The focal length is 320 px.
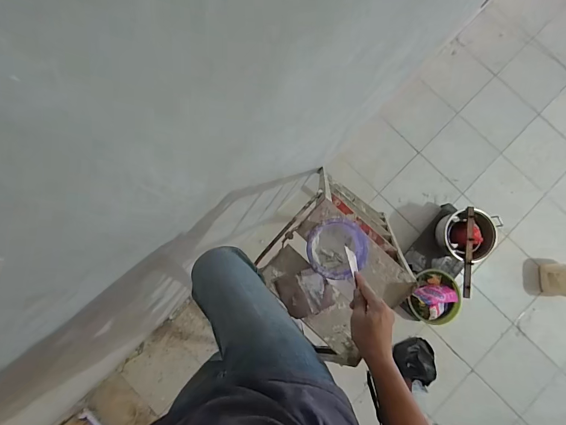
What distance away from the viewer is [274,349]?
49.4 cm

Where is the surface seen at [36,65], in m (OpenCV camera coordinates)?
(-0.156, -0.093, 0.203)

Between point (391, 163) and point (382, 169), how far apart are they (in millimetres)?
74

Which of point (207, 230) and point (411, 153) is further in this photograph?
point (411, 153)

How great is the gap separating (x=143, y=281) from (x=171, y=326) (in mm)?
1327

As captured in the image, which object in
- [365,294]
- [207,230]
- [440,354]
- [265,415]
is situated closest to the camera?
[265,415]

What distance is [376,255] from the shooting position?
2.431ft

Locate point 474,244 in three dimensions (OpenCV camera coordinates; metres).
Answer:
(1.107, 0.186, 1.851)

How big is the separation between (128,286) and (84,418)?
1760 mm

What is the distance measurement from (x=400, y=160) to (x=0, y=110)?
7.422 feet

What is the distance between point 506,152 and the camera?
2197mm

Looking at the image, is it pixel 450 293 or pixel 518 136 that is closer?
pixel 450 293

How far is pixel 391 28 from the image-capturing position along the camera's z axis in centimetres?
218.0

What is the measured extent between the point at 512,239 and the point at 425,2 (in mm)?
1651

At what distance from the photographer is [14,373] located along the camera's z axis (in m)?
0.631

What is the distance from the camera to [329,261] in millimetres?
723

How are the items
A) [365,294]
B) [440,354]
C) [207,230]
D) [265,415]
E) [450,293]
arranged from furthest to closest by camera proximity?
[440,354], [450,293], [207,230], [365,294], [265,415]

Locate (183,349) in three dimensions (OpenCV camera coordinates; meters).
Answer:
(-0.638, 0.873, 2.047)

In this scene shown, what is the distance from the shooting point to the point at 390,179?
2.215m

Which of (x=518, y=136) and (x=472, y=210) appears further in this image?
(x=518, y=136)

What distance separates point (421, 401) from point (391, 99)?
1.979 m

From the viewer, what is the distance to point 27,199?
11.34 inches

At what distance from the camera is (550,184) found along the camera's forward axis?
2.180 metres
